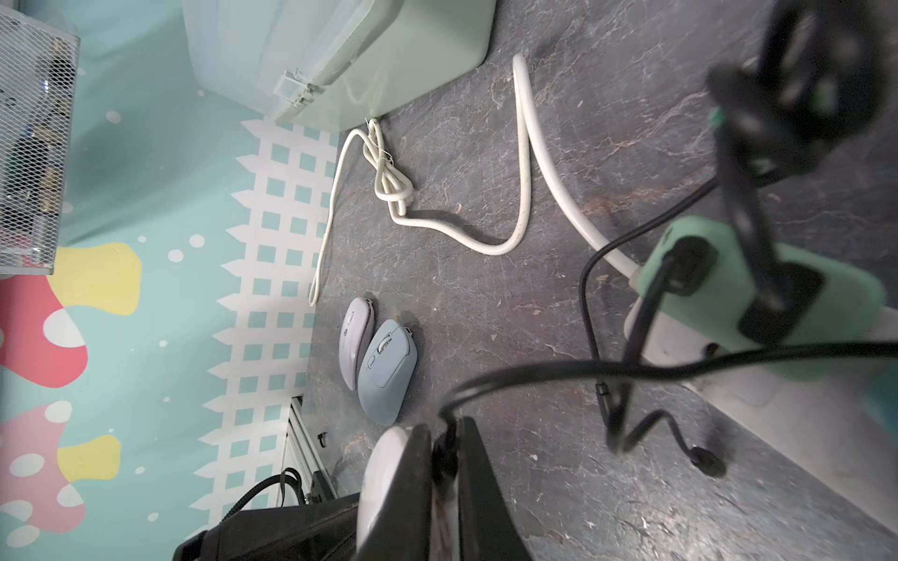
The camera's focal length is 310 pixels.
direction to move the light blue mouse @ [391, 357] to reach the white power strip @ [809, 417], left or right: right
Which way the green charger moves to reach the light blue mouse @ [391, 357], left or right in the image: left.
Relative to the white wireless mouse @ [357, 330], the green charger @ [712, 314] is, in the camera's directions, 7 inches to the right, 2 inches up and 12 inches back.
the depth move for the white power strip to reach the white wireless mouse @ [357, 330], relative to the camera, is farther
